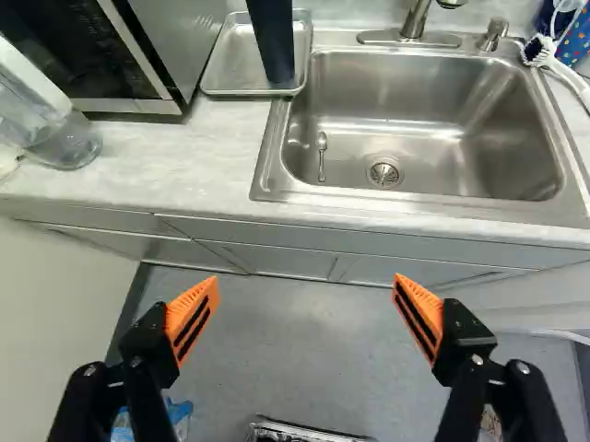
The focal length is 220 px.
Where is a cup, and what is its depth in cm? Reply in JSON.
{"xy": [270, 41], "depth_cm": 41.5}
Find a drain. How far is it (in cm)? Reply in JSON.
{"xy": [383, 171], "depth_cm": 64.0}
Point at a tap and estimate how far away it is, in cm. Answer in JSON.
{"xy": [418, 17], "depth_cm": 48.6}
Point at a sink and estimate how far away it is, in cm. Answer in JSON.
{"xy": [425, 110], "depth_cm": 63.3}
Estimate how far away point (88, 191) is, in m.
0.436
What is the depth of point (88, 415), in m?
0.084
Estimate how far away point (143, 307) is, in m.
1.076
